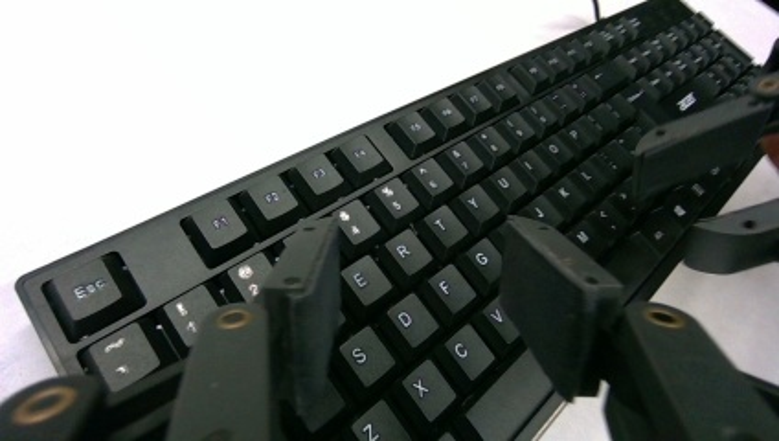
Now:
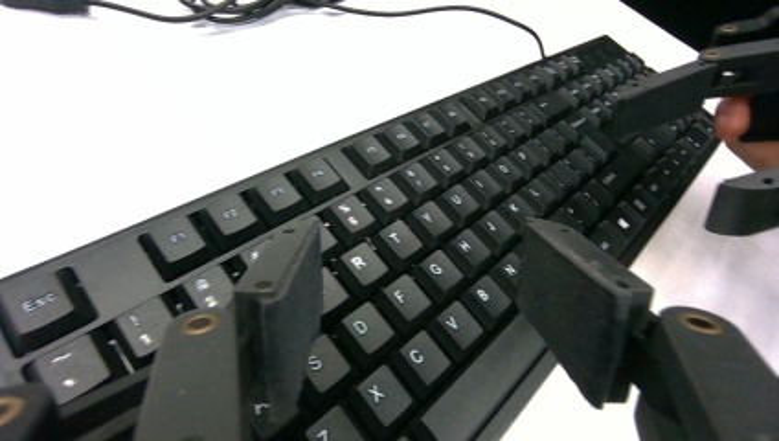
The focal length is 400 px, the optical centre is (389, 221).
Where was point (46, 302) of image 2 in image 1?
[96, 288]
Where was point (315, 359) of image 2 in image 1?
[359, 351]
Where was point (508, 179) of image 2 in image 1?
[557, 160]
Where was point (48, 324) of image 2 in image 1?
[99, 311]
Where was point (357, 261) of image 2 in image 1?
[401, 250]
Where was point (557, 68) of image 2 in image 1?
[615, 33]
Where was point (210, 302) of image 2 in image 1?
[253, 291]
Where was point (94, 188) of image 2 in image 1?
[133, 164]
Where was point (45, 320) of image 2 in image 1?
[96, 307]
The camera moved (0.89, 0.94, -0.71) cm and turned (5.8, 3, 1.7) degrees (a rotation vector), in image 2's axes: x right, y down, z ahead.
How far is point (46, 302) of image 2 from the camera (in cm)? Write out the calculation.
Match in image 1: (96, 288)
Lens distortion: small
Without the rotation = (96, 288) rotated by (-5.8, -3, -1.7) degrees = (58, 344)
Shift in y = 344 - 302 = 42 px
Pixels from centre = 344 - 221 = 123 px
Depth = (focal length · move down - pixels from centre · move ahead) / shift = (400 · 0.94 - 123 · (-0.71)) / 42 = (376 - (-87.33)) / 42 = 463.33 / 42 = 11.0 cm
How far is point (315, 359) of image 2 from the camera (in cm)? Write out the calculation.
Match in image 1: (359, 351)
Lens distortion: small
Without the rotation = (359, 351) rotated by (-5.8, -3, -1.7) degrees = (341, 399)
Shift in y = 399 - 359 = 40 px
Pixels from centre = 399 - 221 = 178 px
Depth = (focal length · move down - pixels from centre · move ahead) / shift = (400 · 0.94 - 178 · (-0.71)) / 40 = (376 - (-126.38)) / 40 = 502.38 / 40 = 12.6 cm
